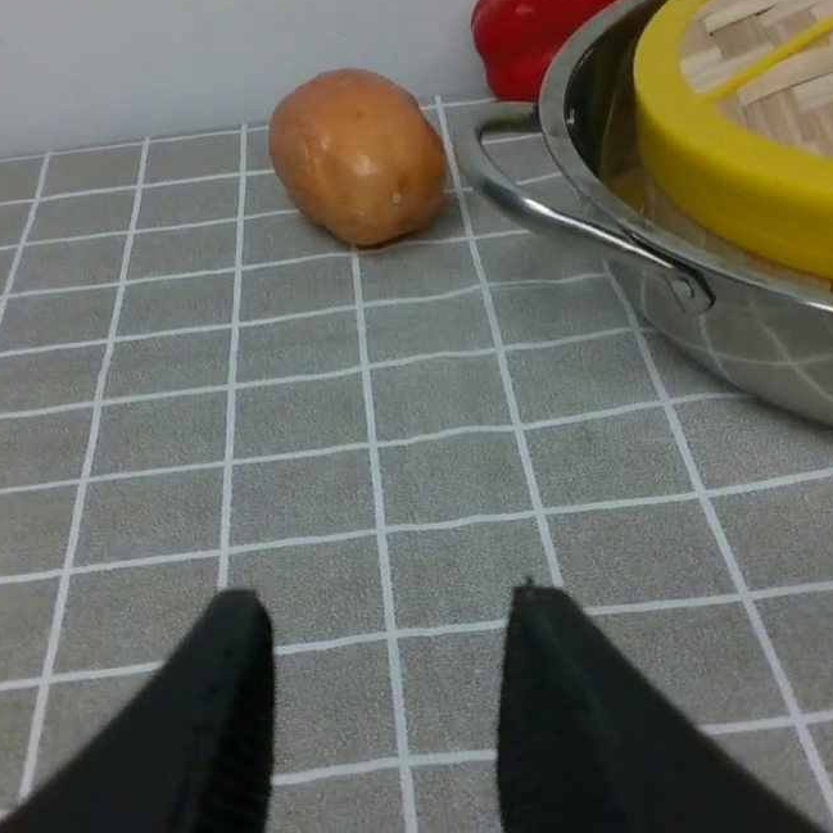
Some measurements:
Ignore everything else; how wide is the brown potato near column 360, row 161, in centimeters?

6.0cm

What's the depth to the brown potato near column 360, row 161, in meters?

0.420m

